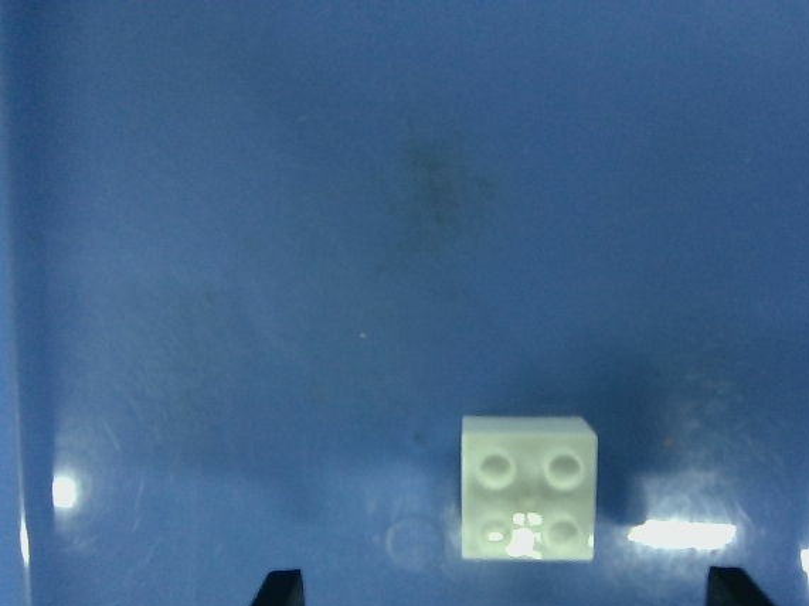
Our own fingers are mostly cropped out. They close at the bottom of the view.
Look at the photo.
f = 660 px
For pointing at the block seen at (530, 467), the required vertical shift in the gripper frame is up.
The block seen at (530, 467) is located 2.7 centimeters from the end effector's fingertips.
